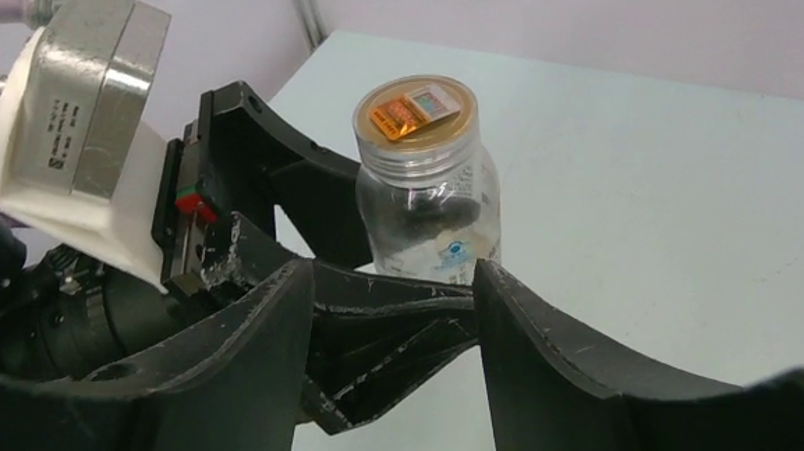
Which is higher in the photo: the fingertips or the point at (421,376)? the fingertips
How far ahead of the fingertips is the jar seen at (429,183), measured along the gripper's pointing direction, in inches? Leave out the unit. 1.4
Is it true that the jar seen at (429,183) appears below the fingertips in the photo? no
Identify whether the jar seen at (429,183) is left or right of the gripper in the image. right
